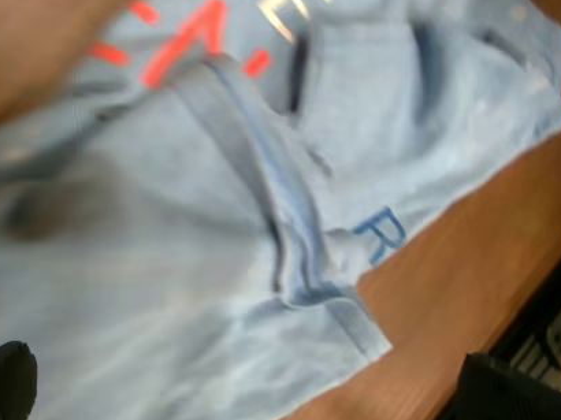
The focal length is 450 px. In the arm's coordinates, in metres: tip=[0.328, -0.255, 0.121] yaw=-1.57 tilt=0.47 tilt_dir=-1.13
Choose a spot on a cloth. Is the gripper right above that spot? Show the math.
Cloth: at (148, 234)
Going straight down, the gripper lands at: (139, 227)
Error right in the image ≈ 0.003 m
Error up in the image ≈ -0.004 m
Image right, in the arm's axes = (cos(yaw), sin(yaw)) = (cos(-1.57), sin(-1.57)) = (0.001, -1.000)
Image up, in the arm's axes = (-sin(yaw), cos(yaw)) = (1.000, 0.001)
Move = error right × image right + error up × image up = 0.003 × (0.001, -1.000) + (-0.004) × (1.000, 0.001) = (-0.004, -0.003) m
Goal = tip + move = (0.328, -0.255) + (-0.004, -0.003) = (0.324, -0.258) m
Distance to move = √((-0.004)² + (-0.003)²) = 0.005 m
Lined up (within 0.02 m)? 0.005 < 0.02, so yes
